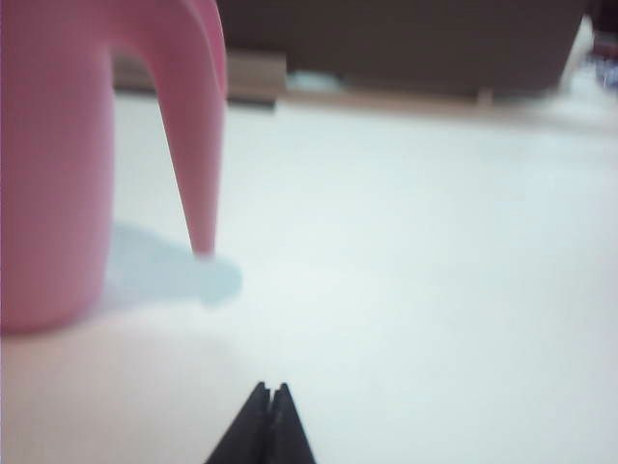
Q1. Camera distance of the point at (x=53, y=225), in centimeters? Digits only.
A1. 22.3

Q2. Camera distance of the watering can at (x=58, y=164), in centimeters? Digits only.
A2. 20.8

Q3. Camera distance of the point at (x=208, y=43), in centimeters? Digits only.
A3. 20.0

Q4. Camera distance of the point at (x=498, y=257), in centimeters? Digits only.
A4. 37.4

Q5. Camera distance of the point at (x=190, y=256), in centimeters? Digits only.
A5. 34.8

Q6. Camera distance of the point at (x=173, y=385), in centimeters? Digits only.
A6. 25.0

